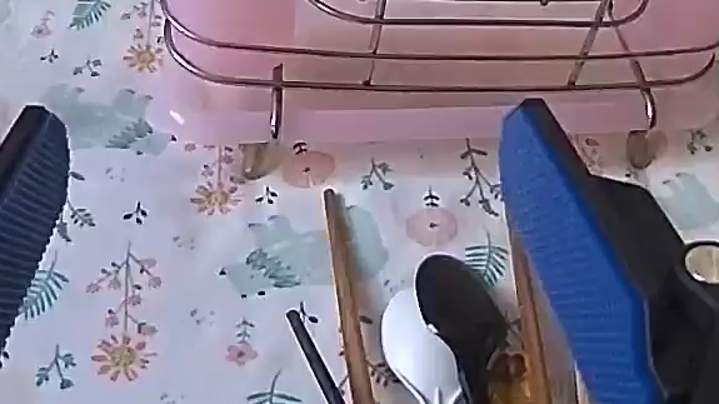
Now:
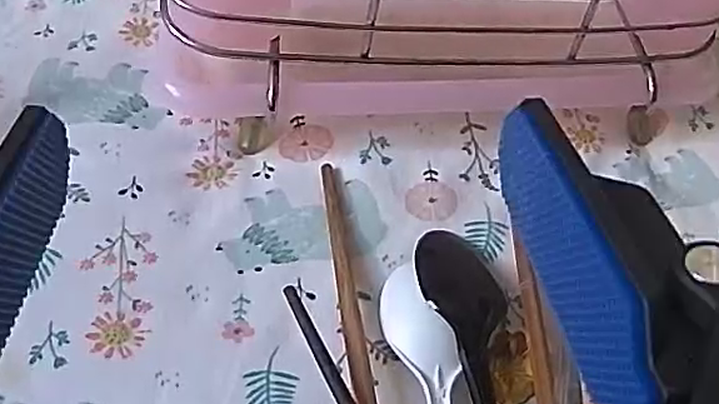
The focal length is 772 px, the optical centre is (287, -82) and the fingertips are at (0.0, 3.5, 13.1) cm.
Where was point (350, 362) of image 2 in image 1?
[351, 384]
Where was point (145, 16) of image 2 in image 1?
[149, 42]
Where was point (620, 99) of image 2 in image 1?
[619, 124]
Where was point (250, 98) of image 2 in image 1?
[253, 124]
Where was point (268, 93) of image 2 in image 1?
[271, 119]
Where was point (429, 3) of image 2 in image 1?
[430, 31]
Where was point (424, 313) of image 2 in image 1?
[425, 336]
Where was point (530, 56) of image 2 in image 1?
[530, 83]
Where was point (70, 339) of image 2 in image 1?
[76, 361]
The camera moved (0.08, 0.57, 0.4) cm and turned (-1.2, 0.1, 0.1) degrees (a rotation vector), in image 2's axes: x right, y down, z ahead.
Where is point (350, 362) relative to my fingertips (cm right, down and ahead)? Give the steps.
Match in image 1: (351, 384)
Lens distortion: too large to triangulate
Depth by eye ~ 23.4 cm
Right of the camera ~ 2.1 cm
Down from the camera ~ 15.3 cm
Offset = (right, down, depth) - fingertips = (2.1, 15.3, 23.4) - (0.0, 3.5, 13.1) = (2.1, 11.8, 10.3) cm
Would closing now pinch that exact spot? no
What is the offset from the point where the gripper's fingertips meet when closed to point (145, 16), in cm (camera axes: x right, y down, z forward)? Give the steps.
Match in image 1: (149, 42)
Lens distortion: small
Corrected for the turn = (149, 42) rotated by (1.2, -0.1, -0.1) degrees = (148, 26)
Shift in y = 26 - 16 = 10 px
Pixels from centre = 26 - (-82) = 108 px
Depth = (focal length * move down - pixels from centre * move ahead) / shift = (772 * 0.57 - 108 * 0.4) / 10 = (440.04 - 43.2) / 10 = 396.84 / 10 = 39.7 cm
Right of the camera = (x - centre x) * depth / focal length = (145 - 287) * 39.7 / 772 = -7.3 cm
Down from the camera = (y - centre y) * depth / focal length = (16 - (-82)) * 39.7 / 772 = 5.0 cm
Offset = (right, down, depth) - fingertips = (-7.3, 5.0, 39.7) - (0.0, 3.5, 13.1) = (-7.3, 1.5, 26.6) cm
Would closing now pinch that exact spot? no
